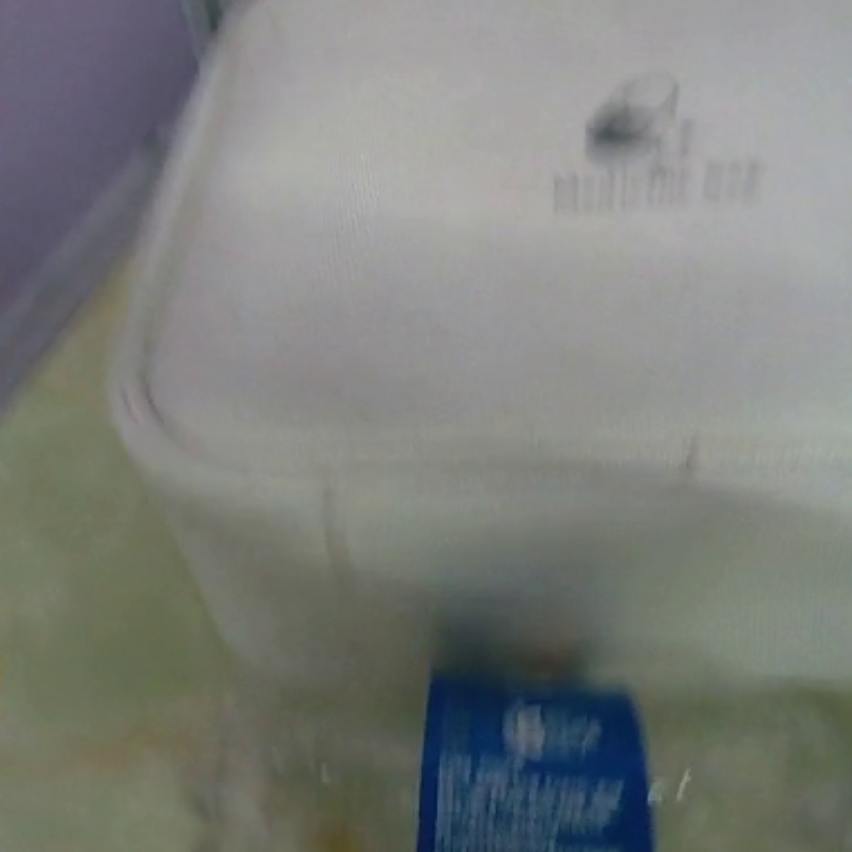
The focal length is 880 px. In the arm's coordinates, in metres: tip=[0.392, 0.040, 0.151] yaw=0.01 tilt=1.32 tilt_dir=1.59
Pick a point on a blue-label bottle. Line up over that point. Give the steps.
Blue-label bottle: pixel (532, 788)
Spot straight below the gripper: (444, 830)
Offset right in the image ≈ 0.015 m
Offset up in the image ≈ 0.007 m
Image right, in the arm's axes = (cos(yaw), sin(yaw)) = (cos(0.01), sin(0.01)) = (1.000, 0.010)
Image up, in the arm's axes = (-sin(yaw), cos(yaw)) = (-0.010, 1.000)
Move = offset right × image right + offset up × image up = 0.015 × (1.000, 0.010) + 0.007 × (-0.010, 1.000) = (0.015, 0.007) m
Target = tip + move = (0.392, 0.040) + (0.015, 0.007) = (0.407, 0.047) m
Distance to move = √(0.015² + 0.007²) = 0.017 m
Already lined up (within 0.02 m)? 0.017 < 0.02, so yes
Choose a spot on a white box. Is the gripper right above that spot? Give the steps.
White box: pixel (640, 339)
Spot straight below the gripper: (444, 830)
Offset right in the image ≈ 0.042 m
Offset up in the image ≈ 0.083 m
Image right, in the arm's axes = (cos(yaw), sin(yaw)) = (cos(0.01), sin(0.01)) = (1.000, 0.010)
Image up, in the arm's axes = (-sin(yaw), cos(yaw)) = (-0.010, 1.000)
Move = offset right × image right + offset up × image up = 0.042 × (1.000, 0.010) + 0.083 × (-0.010, 1.000) = (0.041, 0.083) m
Target = tip + move = (0.392, 0.040) + (0.041, 0.083) = (0.433, 0.123) m
Distance to move = √(0.041² + 0.083²) = 0.093 m
Lined up (within 0.02 m)? 0.093 ≥ 0.02, so no
